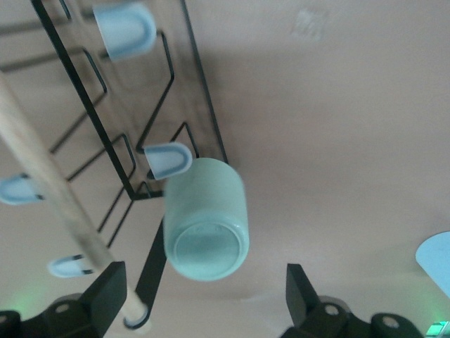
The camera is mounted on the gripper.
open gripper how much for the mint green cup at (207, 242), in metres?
0.070 meters
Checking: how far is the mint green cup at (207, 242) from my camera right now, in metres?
0.207 meters
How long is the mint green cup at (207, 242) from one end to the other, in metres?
0.112 meters
